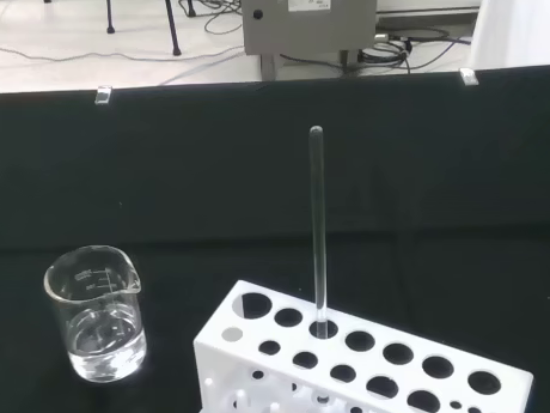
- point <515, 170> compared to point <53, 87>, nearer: Point <515, 170>.
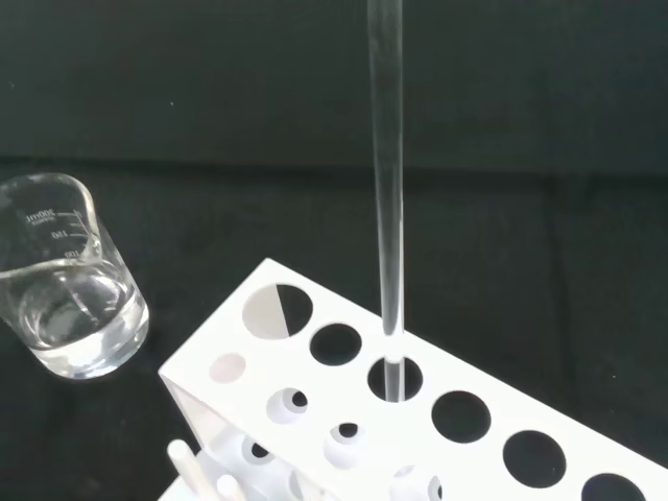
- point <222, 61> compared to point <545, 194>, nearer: Point <545, 194>.
